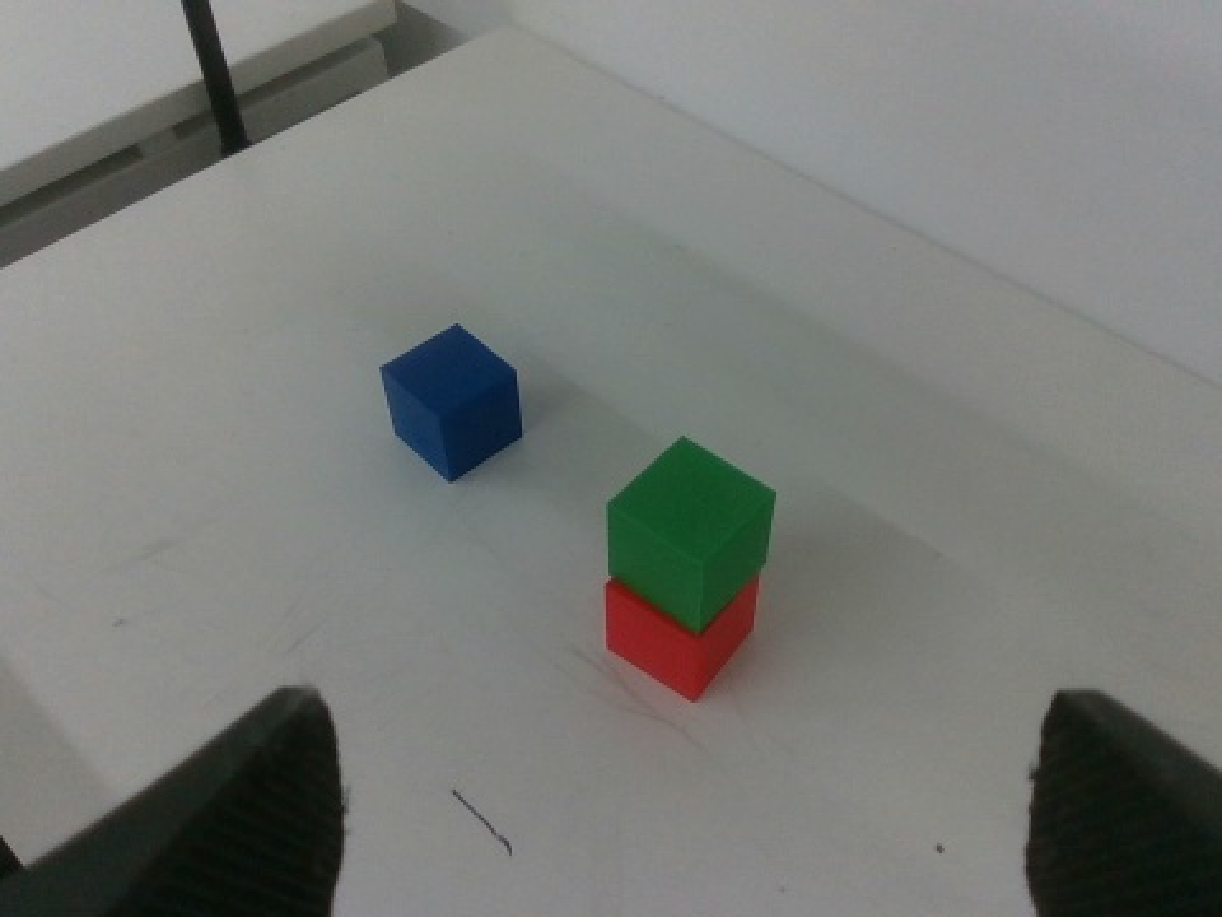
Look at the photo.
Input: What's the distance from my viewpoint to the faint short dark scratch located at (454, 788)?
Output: Approximately 19.5 inches.
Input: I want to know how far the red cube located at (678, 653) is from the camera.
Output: Approximately 19.6 inches.
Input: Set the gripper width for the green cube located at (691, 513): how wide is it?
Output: Approximately 2.6 inches.
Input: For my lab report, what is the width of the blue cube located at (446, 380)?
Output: Approximately 2.8 inches.
